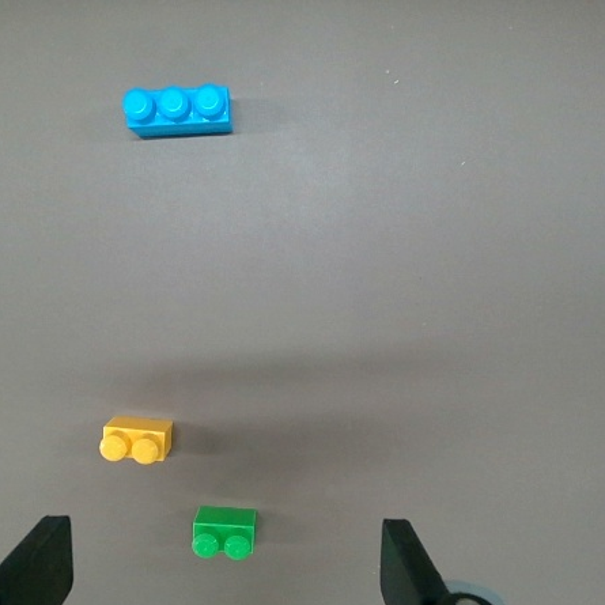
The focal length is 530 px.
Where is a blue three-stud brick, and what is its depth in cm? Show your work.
Location: (169, 112)
Opposite edges: (126, 114), (229, 108)
Span in the image = √((229 − 126)² + (114 − 108)²) = 103 px
Physical span ≈ 9.1 cm
Distance from the camera = focal length × physical span / span in the image = 530 × 9.1 / 103 = 46.8 cm
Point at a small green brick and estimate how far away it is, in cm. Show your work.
Location: (220, 529)
Opposite edges: (193, 531), (252, 535)
Span in the image = √((252 − 193)² + (535 − 531)²) = 59 px
Physical span ≈ 6.0 cm
Distance from the camera = focal length × physical span / span in the image = 530 × 6.0 / 59 = 53.9 cm
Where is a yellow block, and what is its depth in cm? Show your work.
Location: (139, 438)
Opposite edges: (103, 437), (170, 443)
Span in the image = √((170 − 103)² + (443 − 437)²) = 67 px
Physical span ≈ 6.5 cm
Distance from the camera = focal length × physical span / span in the image = 530 × 6.5 / 67 = 51.4 cm
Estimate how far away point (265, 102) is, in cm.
50.5
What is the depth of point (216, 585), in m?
0.585
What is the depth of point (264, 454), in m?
0.559
